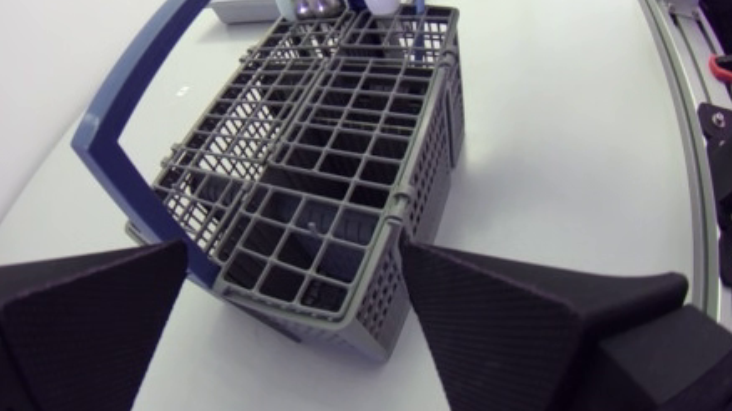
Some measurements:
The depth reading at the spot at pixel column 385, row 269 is 173mm.
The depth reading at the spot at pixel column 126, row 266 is 66mm.
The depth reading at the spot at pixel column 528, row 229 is 266mm.
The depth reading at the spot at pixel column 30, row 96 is 446mm.
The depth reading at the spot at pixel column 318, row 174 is 183mm.
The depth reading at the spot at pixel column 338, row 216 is 167mm.
